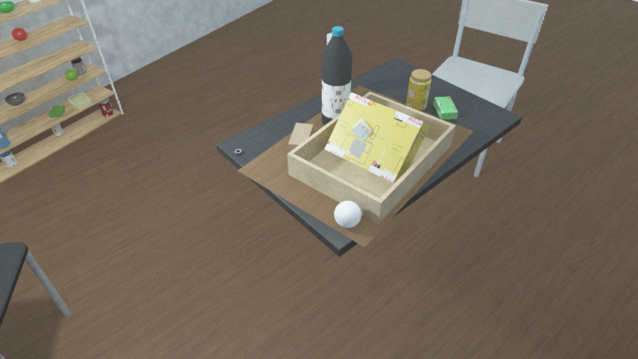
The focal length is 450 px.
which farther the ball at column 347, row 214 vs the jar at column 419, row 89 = The jar.
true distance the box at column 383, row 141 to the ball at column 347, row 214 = 0.24 m.
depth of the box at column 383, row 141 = 1.21 m.
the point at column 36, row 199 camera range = 2.46 m.
